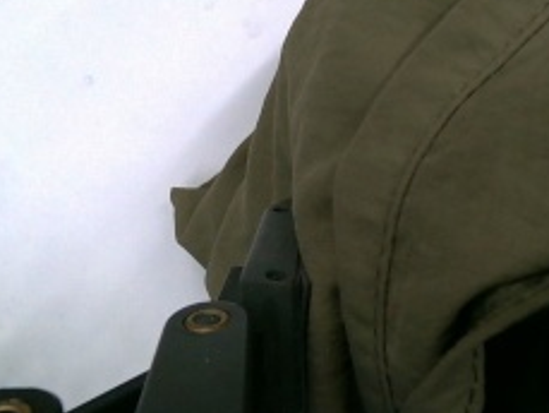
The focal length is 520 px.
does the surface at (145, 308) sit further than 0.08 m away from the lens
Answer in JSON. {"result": true}
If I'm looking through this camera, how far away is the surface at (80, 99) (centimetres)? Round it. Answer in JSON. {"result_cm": 20}
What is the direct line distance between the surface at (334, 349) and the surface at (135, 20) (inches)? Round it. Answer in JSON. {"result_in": 7}
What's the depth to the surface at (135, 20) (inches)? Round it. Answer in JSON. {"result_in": 8}
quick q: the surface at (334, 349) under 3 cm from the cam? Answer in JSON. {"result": false}
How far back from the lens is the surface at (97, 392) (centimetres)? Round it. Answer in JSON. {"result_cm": 17}
